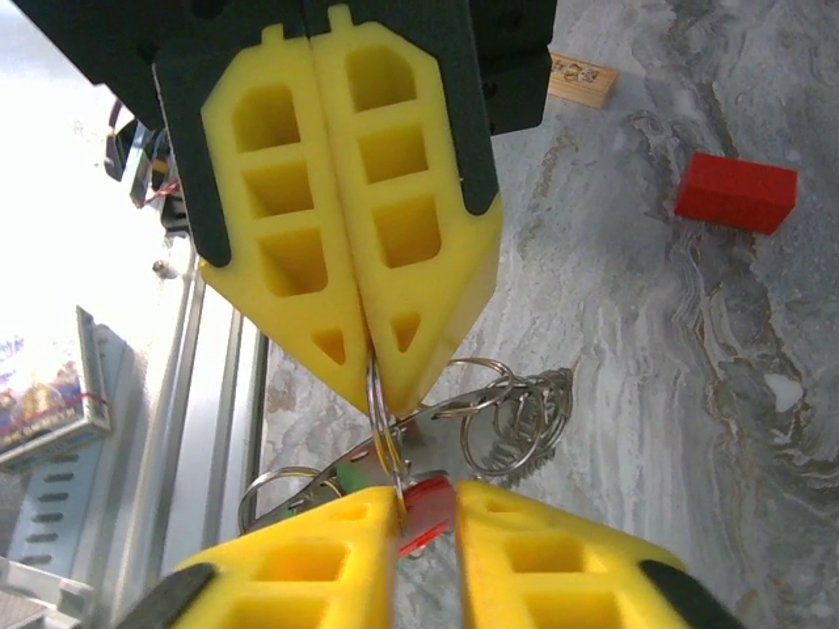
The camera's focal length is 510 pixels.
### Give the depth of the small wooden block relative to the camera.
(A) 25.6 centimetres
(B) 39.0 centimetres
B

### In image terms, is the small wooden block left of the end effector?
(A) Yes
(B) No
B

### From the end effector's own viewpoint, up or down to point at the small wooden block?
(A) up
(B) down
A

